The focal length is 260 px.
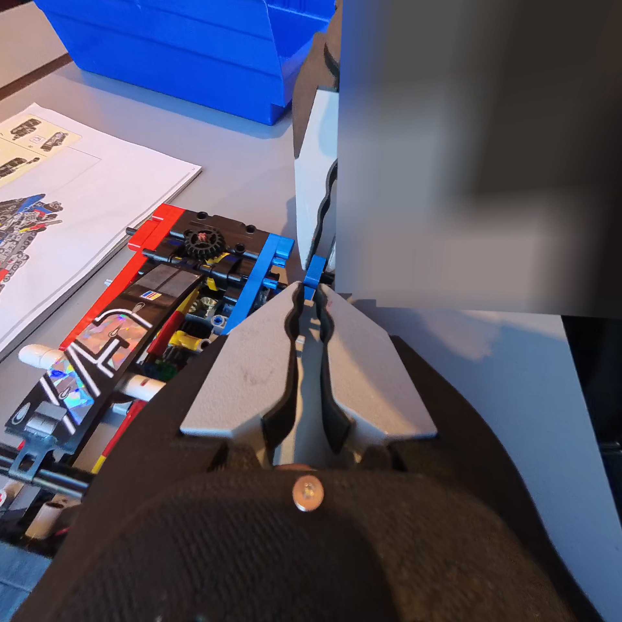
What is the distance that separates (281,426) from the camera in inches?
2.85

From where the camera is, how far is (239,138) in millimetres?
290

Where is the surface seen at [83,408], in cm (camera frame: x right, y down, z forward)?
(-7.6, 3.3, 8.7)

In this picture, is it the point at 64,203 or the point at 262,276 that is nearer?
the point at 262,276

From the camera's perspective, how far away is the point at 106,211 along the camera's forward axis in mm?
216

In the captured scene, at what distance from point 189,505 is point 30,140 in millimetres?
373

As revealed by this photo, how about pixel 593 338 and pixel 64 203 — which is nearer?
pixel 64 203

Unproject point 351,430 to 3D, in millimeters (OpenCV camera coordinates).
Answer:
(11, 31, 68)

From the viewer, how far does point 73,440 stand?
0.083m

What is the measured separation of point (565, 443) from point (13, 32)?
76.4 cm

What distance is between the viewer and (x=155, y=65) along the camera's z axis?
29.0cm

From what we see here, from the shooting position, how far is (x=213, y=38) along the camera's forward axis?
9.77 inches

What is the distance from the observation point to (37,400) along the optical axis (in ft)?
0.286

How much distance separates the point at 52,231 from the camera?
0.200 m

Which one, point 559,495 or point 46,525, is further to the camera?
point 559,495

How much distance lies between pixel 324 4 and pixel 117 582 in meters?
0.551

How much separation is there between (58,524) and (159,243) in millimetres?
129

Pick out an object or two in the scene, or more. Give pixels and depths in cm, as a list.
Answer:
- partly built car model [208, 269]: 13.9 cm
- blue bin [188, 57]: 27.1 cm
- open instruction booklet [84, 202]: 21.8 cm
